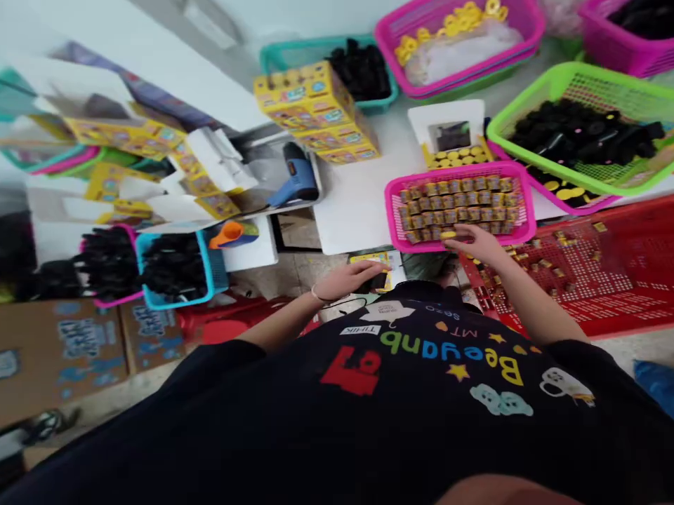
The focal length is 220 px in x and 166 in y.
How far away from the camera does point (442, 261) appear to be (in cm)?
112.1

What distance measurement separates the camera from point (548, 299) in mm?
260

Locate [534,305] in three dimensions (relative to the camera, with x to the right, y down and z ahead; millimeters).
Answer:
(292, 111, 264)

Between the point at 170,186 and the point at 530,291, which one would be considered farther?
the point at 170,186

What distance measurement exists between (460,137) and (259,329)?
738 millimetres

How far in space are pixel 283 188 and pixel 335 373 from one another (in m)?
0.752

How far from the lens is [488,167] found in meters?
0.448

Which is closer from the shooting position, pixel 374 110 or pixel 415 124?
pixel 415 124

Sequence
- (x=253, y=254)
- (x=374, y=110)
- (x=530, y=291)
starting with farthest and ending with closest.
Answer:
(x=253, y=254), (x=374, y=110), (x=530, y=291)

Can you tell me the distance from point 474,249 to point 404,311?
22.2cm

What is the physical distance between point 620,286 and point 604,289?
0.194 ft

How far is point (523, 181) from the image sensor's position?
402 mm

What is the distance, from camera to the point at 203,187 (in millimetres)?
969

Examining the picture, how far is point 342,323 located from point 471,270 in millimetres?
431

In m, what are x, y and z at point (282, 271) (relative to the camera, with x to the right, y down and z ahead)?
(-0.381, 0.191, 1.962)

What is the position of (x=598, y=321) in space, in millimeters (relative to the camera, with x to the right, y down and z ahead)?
(713, 265, 420)

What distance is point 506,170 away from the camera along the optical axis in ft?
1.380

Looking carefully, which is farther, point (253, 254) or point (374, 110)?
point (253, 254)

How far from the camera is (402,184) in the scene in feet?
1.913

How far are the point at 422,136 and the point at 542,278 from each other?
0.753 meters

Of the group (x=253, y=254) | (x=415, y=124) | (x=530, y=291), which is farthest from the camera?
(x=253, y=254)

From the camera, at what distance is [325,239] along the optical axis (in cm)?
75.3

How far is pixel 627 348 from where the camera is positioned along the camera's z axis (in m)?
0.797
